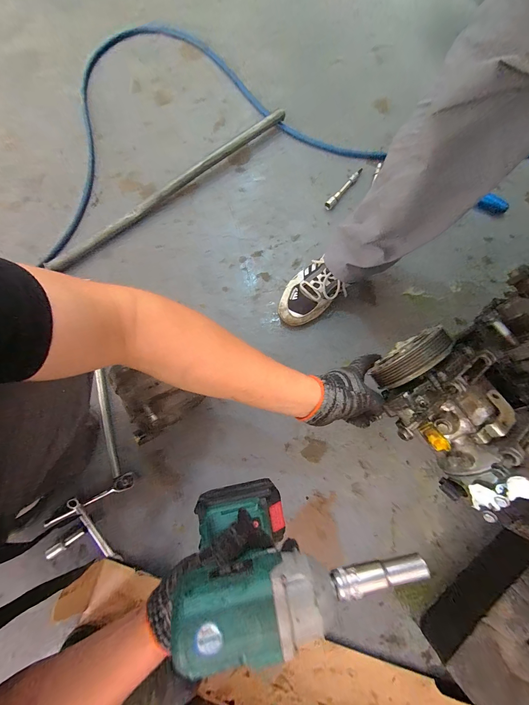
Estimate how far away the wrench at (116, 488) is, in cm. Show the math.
Opposite edges: (43, 524), (136, 477)
Real size parallel to the image plane ≈ 20.6 cm
Apparent size = √((136 − 43)² + (524 − 477)²) = 104 px
Focal length ≈ 290 px
Depth = focal length × real size ÷ apparent size = 290 × 20.6 ÷ 104 = 57.4 cm
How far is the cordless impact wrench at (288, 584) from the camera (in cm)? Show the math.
Opposite edges: (181, 578), (429, 578)
Real size parallel to the image plane ≈ 27.6 cm
Apparent size = 429 − 181 = 248 px
Depth = focal length × real size ÷ apparent size = 290 × 27.6 ÷ 248 = 32.3 cm
